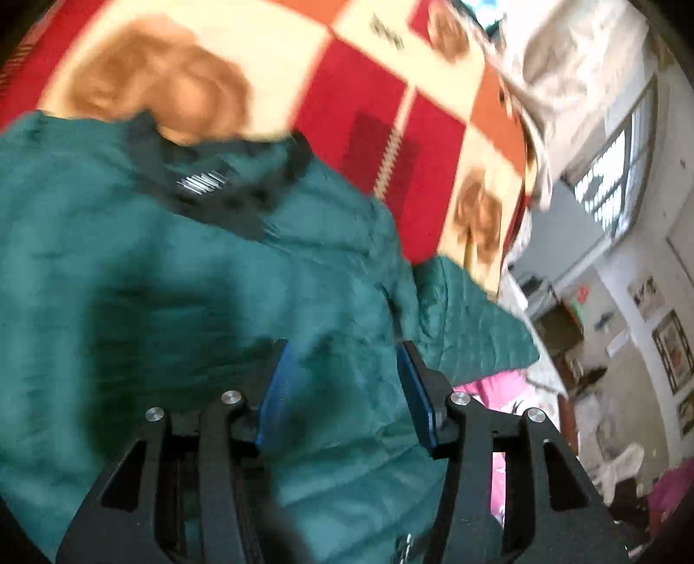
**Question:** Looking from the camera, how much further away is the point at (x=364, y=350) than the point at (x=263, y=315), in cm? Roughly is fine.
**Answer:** 5

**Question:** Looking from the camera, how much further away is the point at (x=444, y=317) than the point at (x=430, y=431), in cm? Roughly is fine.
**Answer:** 23

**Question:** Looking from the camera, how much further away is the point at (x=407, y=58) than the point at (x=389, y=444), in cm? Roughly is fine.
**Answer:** 5

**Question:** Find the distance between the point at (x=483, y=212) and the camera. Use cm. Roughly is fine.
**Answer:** 45

